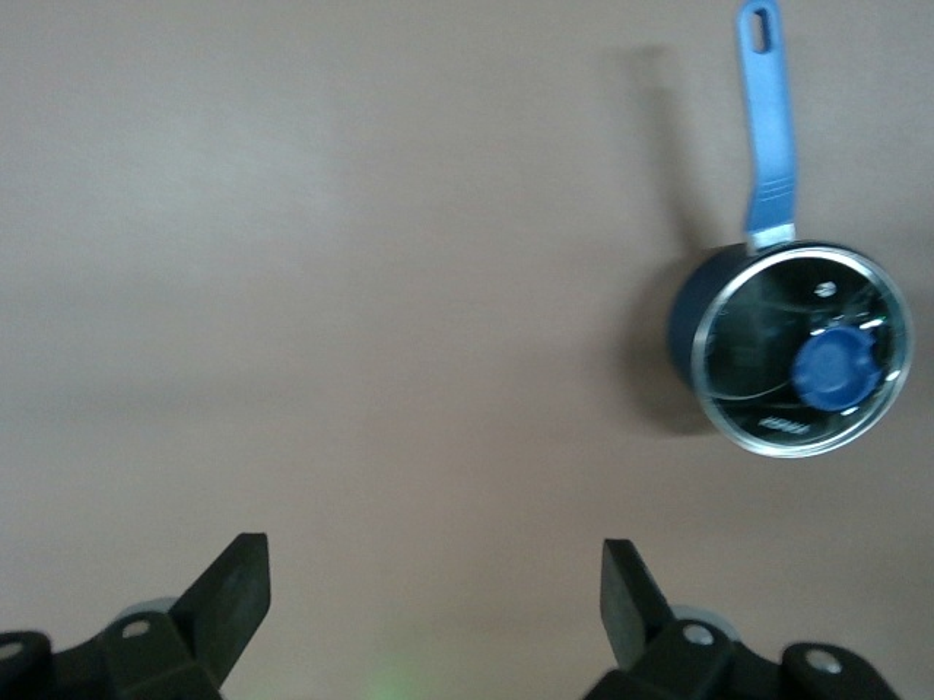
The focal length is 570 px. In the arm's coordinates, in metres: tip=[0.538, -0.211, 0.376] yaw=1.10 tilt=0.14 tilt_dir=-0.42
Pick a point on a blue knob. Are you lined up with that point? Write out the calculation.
Blue knob: pixel (835, 371)
Where the gripper would land: (456, 333)
Error right in the picture ≈ 0.278 m
Error up in the picture ≈ -0.011 m
Picture right, in the arm's axes = (cos(yaw), sin(yaw)) = (cos(1.10), sin(1.10)) = (0.454, 0.891)
Picture up, in the arm's axes = (-sin(yaw), cos(yaw)) = (-0.891, 0.454)
Move = error right * picture right + error up * picture up = 0.278 * (0.454, 0.891) + (-0.011) * (-0.891, 0.454) = (0.136, 0.243) m
Goal = tip + move = (0.538, -0.211) + (0.136, 0.243) = (0.674, 0.032) m
Length of the move = sqrt(0.136^2 + 0.243^2) = 0.278 m
Lined up (within 0.02 m)? 0.278 >= 0.02, so no
